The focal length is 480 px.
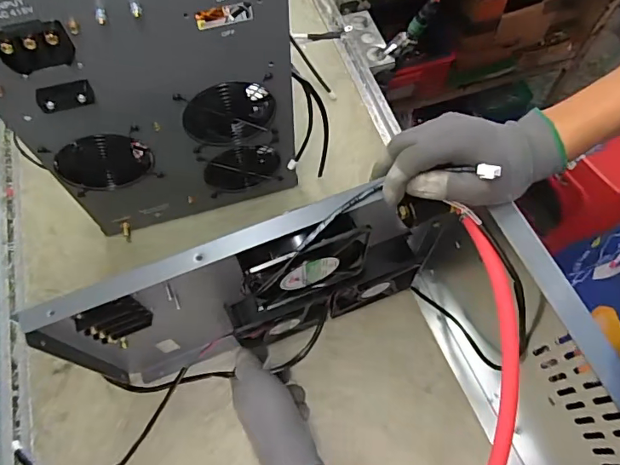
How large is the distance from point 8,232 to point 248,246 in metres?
0.55

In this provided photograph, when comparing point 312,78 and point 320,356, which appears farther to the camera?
point 312,78

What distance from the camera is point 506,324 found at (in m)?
0.47

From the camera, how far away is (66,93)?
18.02 inches

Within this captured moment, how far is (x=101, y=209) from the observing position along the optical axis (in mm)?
666

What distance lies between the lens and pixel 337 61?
0.89m

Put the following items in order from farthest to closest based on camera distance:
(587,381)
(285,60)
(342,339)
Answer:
(342,339) → (285,60) → (587,381)

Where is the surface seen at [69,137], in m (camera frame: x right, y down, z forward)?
(-0.271, -0.107, 0.524)

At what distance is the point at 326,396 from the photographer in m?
0.65

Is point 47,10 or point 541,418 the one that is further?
point 541,418

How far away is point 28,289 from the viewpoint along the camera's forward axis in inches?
27.78

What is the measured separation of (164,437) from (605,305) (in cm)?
53.2

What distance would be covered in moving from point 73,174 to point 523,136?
1.666ft

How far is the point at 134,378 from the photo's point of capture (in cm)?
65.0

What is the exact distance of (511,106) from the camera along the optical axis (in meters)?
1.65

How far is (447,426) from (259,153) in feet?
1.44

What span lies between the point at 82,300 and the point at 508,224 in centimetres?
35.9

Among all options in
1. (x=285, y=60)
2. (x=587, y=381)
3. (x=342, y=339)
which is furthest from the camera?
(x=342, y=339)

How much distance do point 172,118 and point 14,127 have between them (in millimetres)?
161

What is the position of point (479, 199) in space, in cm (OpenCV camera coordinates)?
(14.0, -2.8, 39.3)

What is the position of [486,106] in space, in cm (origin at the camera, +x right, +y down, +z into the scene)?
(62.0, -44.6, 165.2)

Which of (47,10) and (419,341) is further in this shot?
(419,341)

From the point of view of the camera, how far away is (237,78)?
1.698ft
